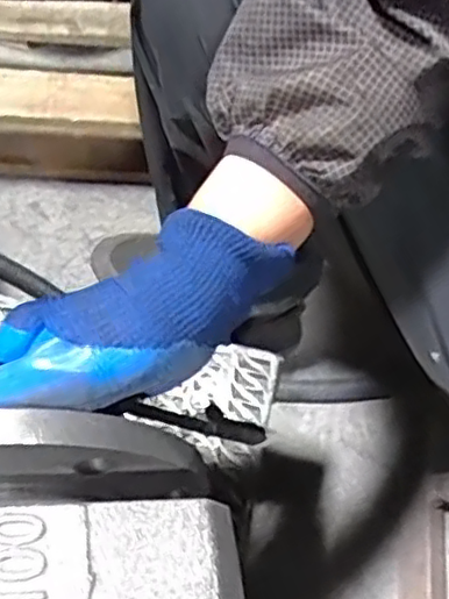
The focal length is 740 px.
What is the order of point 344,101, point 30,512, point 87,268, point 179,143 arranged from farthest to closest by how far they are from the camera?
point 87,268, point 179,143, point 344,101, point 30,512

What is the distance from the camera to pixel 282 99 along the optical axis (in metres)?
0.33

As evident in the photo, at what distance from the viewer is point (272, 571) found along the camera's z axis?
0.68m

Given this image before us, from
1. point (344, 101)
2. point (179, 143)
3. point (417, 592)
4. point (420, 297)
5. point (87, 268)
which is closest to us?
point (344, 101)

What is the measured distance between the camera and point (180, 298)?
1.020 feet

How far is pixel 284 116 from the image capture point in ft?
1.08

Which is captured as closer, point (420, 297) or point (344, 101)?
point (344, 101)

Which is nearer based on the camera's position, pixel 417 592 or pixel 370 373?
pixel 417 592

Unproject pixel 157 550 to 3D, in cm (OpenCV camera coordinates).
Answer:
(-2.7, 10.1, 29.4)

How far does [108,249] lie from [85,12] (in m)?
0.28

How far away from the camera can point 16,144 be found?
872 mm

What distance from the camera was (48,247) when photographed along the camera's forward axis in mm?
843

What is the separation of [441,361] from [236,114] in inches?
7.45

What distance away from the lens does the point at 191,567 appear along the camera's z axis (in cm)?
29.4

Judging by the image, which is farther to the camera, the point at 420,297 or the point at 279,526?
the point at 279,526

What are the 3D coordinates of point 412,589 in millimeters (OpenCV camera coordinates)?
(166, 258, 669)

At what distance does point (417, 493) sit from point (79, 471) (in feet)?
1.56

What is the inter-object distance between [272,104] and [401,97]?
55 millimetres

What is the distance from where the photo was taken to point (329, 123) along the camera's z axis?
31.8 cm

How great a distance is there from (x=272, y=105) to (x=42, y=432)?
170mm

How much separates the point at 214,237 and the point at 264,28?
10.1 cm

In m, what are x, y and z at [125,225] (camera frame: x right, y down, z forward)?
(-0.118, -0.088, 0.870)

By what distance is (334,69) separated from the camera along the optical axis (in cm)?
31.7
